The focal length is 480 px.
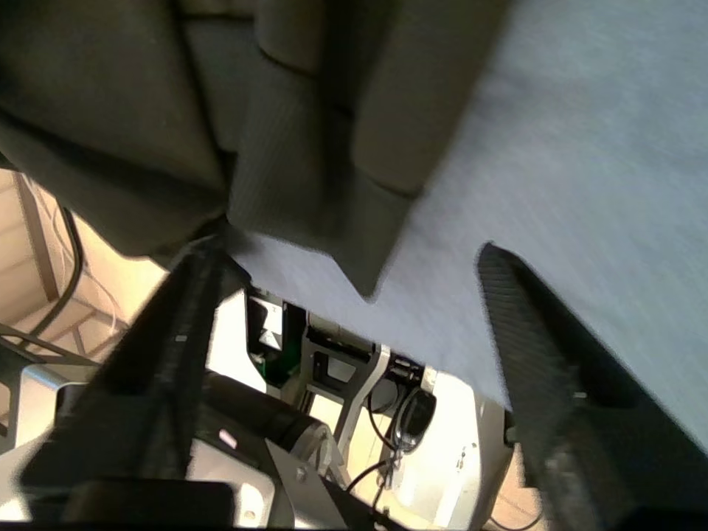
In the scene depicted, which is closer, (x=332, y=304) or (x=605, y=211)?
(x=605, y=211)

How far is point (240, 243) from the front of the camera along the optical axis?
0.27 meters

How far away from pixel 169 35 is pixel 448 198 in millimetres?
144

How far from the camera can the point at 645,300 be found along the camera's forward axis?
0.18 metres

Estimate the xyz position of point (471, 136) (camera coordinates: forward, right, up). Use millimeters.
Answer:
(182, 43, 48)

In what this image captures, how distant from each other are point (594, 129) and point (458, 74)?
1.90 inches

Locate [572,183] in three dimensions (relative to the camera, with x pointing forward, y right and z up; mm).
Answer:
(174, 76, 29)

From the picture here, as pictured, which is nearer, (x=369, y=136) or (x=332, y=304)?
(x=369, y=136)

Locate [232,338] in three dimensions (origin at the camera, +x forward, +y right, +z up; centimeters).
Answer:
(79.3, -20.7, -12.3)

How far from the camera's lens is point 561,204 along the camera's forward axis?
180mm

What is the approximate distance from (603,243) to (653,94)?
5.3 cm

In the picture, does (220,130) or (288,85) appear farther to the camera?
(220,130)

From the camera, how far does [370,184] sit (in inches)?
7.34

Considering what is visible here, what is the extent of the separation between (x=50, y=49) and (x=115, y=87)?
0.04 meters

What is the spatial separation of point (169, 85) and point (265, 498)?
306 millimetres

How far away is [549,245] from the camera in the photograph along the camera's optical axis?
19.0 centimetres

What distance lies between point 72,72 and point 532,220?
22.5cm

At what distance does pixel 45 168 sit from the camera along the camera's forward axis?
0.23 m

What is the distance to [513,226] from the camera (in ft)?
0.63

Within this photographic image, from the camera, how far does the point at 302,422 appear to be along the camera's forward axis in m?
0.53

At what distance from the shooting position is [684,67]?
0.14 metres
